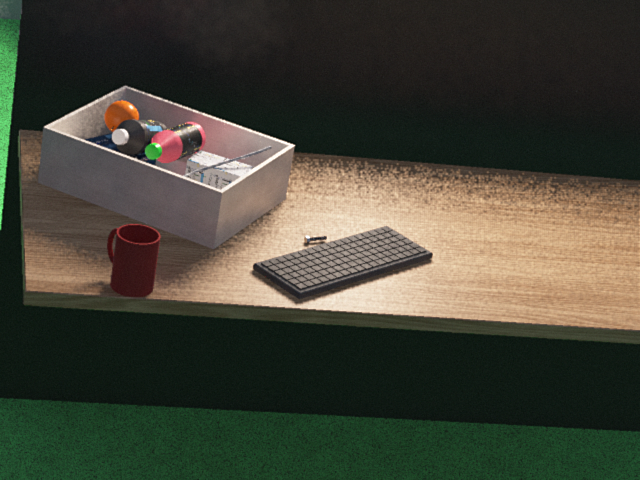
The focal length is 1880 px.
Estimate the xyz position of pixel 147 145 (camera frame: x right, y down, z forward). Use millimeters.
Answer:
(-340, -186, 3704)

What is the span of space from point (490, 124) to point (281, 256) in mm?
905

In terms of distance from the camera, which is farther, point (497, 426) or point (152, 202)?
point (497, 426)

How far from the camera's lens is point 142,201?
360.0 cm

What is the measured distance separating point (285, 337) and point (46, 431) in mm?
600

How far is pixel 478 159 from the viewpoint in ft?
14.139

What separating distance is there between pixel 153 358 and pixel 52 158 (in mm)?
887

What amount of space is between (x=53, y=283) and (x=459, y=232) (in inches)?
35.02

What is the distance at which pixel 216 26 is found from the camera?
405.9 centimetres

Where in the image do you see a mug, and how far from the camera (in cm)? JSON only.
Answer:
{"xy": [133, 259], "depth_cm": 331.3}

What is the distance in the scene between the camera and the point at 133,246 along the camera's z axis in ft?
10.833

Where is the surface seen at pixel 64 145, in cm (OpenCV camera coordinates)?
(-49.4, -18.3, 363.7)

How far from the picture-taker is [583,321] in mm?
3543

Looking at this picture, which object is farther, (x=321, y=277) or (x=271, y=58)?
(x=271, y=58)

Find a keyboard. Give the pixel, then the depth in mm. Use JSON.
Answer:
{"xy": [342, 261], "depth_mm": 3567}

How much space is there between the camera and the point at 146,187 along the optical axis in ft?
11.759

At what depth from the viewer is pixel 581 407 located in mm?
4679

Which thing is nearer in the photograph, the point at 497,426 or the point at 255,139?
the point at 255,139

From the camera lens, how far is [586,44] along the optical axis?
4216mm
